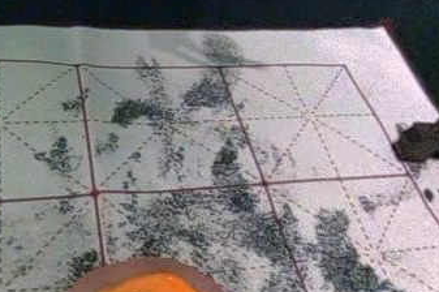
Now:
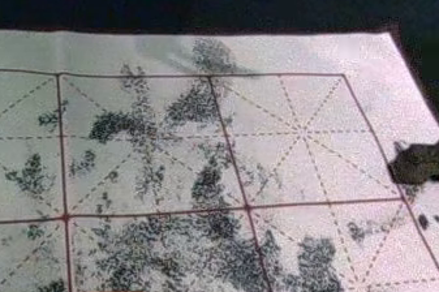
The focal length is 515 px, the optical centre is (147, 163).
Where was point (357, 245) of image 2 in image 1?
[369, 216]
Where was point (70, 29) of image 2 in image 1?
[86, 25]
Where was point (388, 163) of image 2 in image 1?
[392, 143]
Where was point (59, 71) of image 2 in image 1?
[78, 62]
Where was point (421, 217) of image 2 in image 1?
[426, 190]
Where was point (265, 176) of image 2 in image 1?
[279, 155]
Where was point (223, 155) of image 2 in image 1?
[238, 137]
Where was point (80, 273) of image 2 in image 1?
[111, 243]
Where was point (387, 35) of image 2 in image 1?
[382, 30]
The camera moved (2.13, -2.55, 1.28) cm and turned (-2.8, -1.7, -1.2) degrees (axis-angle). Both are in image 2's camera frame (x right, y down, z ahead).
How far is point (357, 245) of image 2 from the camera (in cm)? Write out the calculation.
In image 1: (369, 216)
Lens distortion: small
Corrected for the turn = (369, 216) rotated by (2.8, 1.7, 1.2) degrees = (385, 196)
Parallax in y = 196 − 245 = -49 px
Pixels from centre = 196 − 163 = 33 px
Depth = (focal length × move down − pixels from centre × move ahead) / parallax = (515 × (-2.55) − 33 × 1.28) / (-49) = (-1313.25 − 42.24) / (-49) = -1355.49 / (-49) = 27.7 cm
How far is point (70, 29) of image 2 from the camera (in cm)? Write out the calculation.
In image 1: (86, 25)
Lens distortion: small
Corrected for the turn = (86, 25) rotated by (2.8, 1.7, 1.2) degrees = (104, -3)
Parallax in x = 104 − 70 = 34 px
Pixels from centre = 104 − 147 = -43 px
Depth = (focal length × move right − pixels from centre × move ahead) / parallax = (515 × 2.13 − (-43) × 1.28) / 34 = (1096.95 − (-55.04)) / 34 = 1151.99 / 34 = 33.9 cm
